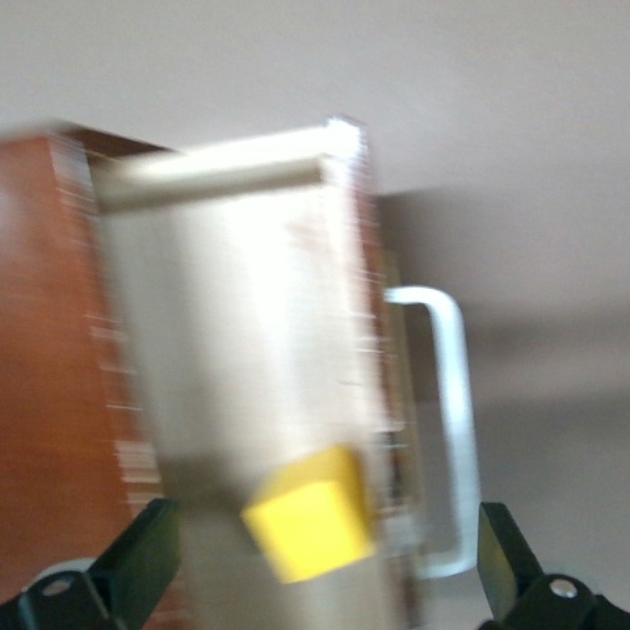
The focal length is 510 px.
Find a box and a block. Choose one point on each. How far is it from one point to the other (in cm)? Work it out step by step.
Box: at (17, 368), depth ≈ 23.4 cm
Block: at (313, 512), depth ≈ 27.5 cm
Offset in the image plane ≈ 15.6 cm
Depth offset = 27.5 - 23.4 = 4.1 cm
Distance = √(offset in the image plane² + depth offset²) = √(15.6² + 4.1²) = 16.1 cm
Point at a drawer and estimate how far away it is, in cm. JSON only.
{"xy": [240, 328], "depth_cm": 29.6}
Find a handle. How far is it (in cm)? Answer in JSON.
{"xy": [449, 394], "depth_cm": 41.8}
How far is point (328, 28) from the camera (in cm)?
38.1
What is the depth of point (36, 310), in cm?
22.7
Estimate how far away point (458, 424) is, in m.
0.421
